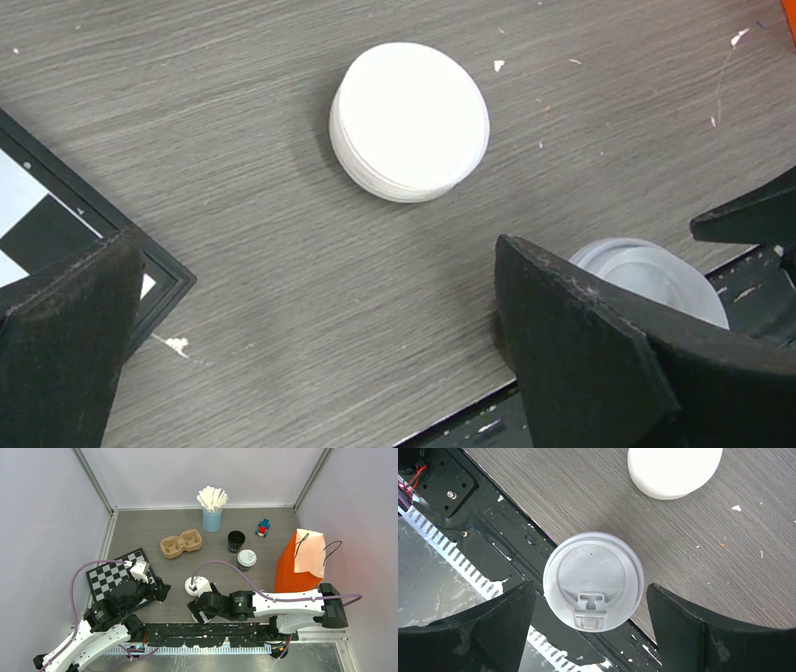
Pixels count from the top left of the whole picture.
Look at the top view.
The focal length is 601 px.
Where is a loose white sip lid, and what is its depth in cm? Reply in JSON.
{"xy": [641, 272], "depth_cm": 28.8}
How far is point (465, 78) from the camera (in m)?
0.36
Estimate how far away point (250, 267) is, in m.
0.34
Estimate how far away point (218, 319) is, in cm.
33.1
